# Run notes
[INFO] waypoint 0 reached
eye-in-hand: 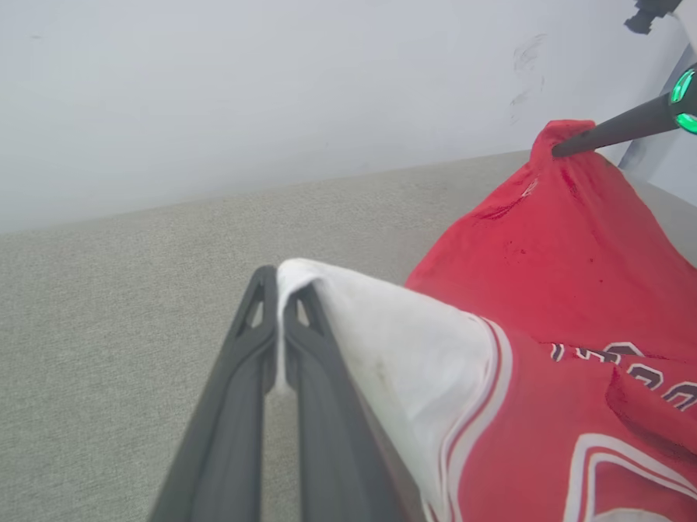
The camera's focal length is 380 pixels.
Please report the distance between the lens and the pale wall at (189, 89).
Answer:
around 52.6 centimetres
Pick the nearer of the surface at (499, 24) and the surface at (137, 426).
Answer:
the surface at (137, 426)
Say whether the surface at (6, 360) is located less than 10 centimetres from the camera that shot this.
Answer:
no
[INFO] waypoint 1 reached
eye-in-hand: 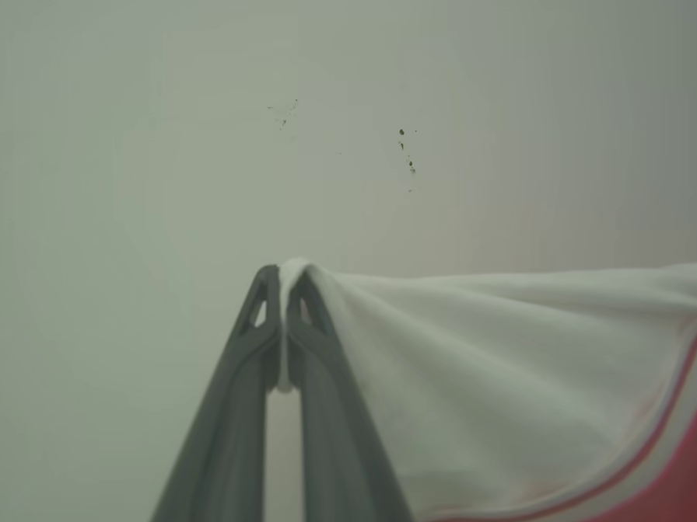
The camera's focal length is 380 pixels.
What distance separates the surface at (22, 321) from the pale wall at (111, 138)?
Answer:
around 20.9 centimetres
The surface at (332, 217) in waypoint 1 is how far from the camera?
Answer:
around 40.7 centimetres
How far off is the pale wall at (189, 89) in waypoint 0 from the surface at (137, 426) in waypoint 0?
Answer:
around 47.6 centimetres
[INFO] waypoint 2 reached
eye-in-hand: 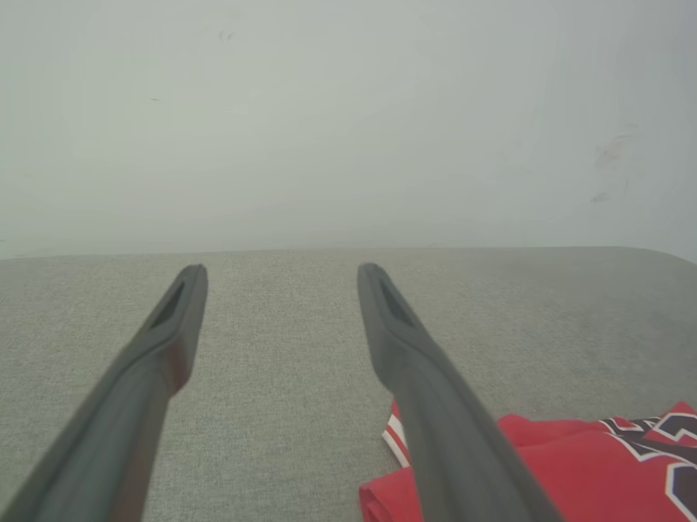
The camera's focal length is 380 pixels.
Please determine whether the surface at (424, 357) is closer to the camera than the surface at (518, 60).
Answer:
yes
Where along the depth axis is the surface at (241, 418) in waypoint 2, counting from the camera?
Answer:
around 24.9 centimetres
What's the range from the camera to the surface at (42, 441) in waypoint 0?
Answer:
around 21.4 centimetres
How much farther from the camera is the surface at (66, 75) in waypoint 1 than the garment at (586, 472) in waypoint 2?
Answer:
16.3 centimetres
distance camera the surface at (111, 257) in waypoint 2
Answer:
around 43.0 centimetres
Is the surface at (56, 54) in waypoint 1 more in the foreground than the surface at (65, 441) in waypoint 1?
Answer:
no
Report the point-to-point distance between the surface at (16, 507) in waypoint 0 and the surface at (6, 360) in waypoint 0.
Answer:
around 11.3 centimetres
